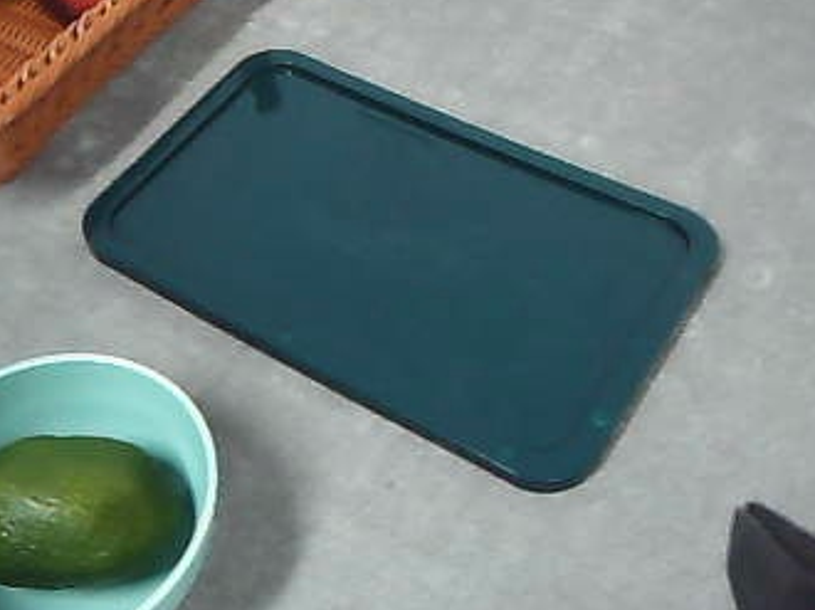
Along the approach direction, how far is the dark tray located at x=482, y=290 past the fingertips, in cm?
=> 35.7 cm
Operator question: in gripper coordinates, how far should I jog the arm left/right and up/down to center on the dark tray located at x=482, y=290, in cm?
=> right by 5.9 cm, down by 11.4 cm
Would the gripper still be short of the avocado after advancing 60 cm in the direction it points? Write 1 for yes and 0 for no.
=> 0
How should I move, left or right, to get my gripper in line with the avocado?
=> left
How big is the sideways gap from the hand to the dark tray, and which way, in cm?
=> right by 5.9 cm
